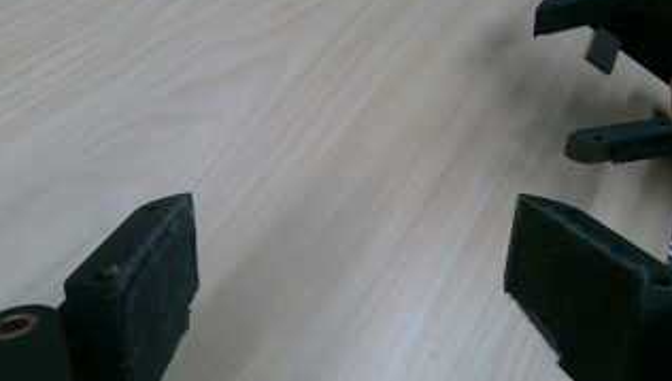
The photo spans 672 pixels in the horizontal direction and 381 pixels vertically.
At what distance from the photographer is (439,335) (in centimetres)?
20.0

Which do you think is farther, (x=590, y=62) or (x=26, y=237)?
(x=590, y=62)

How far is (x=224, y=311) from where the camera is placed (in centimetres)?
17.3

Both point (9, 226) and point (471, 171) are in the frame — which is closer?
point (9, 226)

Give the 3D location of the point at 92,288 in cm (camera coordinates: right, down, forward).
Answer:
(-3.4, 1.4, 6.3)

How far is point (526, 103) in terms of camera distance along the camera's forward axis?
0.969ft

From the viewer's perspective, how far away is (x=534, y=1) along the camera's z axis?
35.5 cm

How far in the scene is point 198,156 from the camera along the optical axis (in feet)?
0.658

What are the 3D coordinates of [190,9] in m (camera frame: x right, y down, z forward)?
(-0.077, -0.095, 0.240)

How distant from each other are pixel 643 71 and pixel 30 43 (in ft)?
1.310

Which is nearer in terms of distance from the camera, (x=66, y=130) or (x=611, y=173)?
(x=66, y=130)

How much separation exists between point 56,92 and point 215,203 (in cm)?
8.4

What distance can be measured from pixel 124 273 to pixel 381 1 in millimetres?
273

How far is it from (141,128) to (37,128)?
0.040 meters

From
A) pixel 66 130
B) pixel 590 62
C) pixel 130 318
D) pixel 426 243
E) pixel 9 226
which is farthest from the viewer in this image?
pixel 590 62

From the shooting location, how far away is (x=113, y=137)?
0.627 feet

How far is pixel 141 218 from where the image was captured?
0.085 metres

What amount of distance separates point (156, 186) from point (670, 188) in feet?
1.019

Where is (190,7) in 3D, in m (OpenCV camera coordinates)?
(-0.077, -0.097, 0.240)

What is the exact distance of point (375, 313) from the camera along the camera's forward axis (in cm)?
19.4

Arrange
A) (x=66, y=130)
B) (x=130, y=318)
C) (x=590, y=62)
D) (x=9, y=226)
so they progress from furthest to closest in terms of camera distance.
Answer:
(x=590, y=62), (x=66, y=130), (x=9, y=226), (x=130, y=318)

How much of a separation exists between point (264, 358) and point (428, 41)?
21.5 centimetres

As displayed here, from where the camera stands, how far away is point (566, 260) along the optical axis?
83 mm
